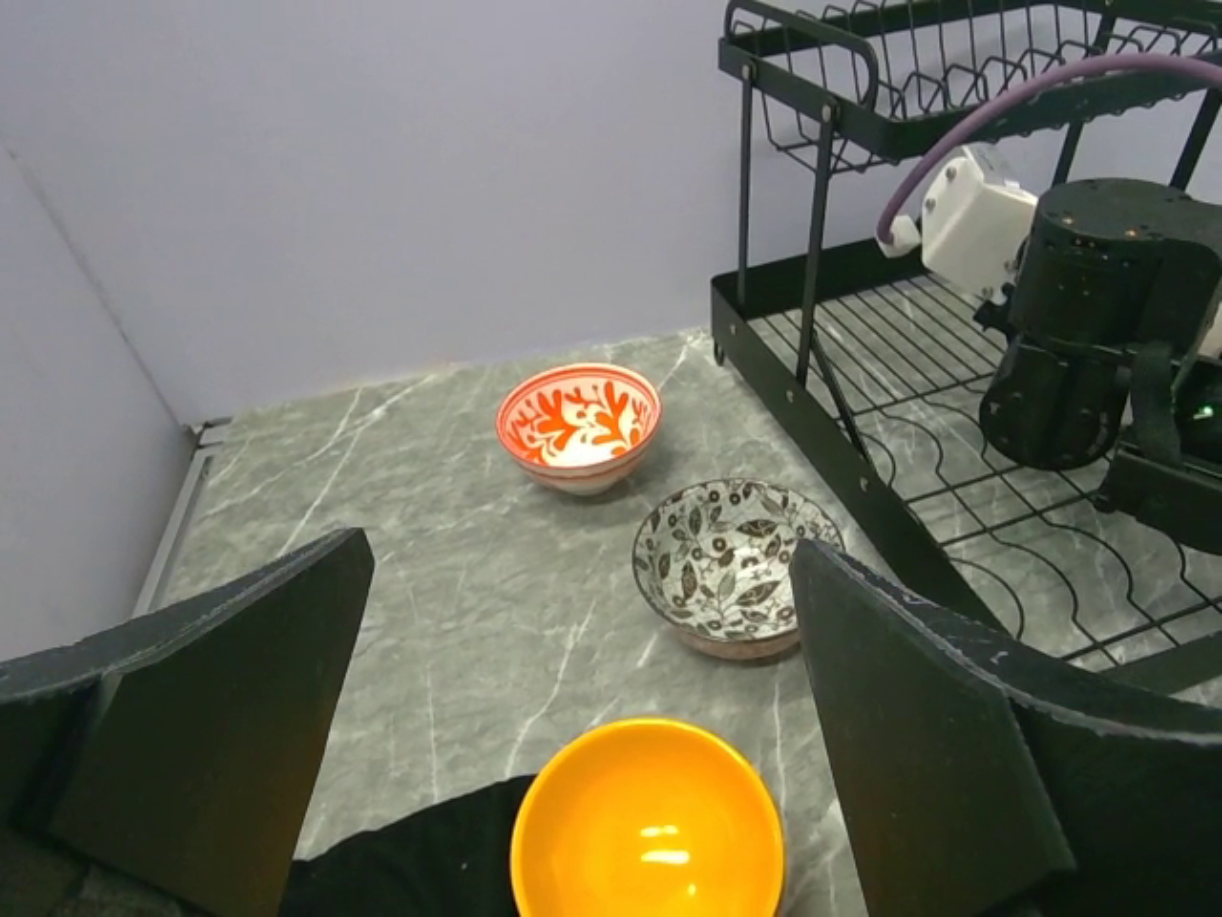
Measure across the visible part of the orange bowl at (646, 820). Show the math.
Actual span ≈ 10.9 cm
Opposite edges: (518, 817), (778, 817)
Apparent span = 778 − 518 = 260 px
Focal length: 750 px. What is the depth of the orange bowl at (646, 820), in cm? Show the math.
Depth = focal length × actual span / apparent span = 750 × 10.9 / 260 = 31.4 cm
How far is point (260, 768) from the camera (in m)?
0.10
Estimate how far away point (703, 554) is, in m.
0.47
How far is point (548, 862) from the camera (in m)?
0.32
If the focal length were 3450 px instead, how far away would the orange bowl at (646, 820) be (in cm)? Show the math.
Depth = focal length × actual span / apparent span = 3450 × 10.9 / 260 = 144.6 cm
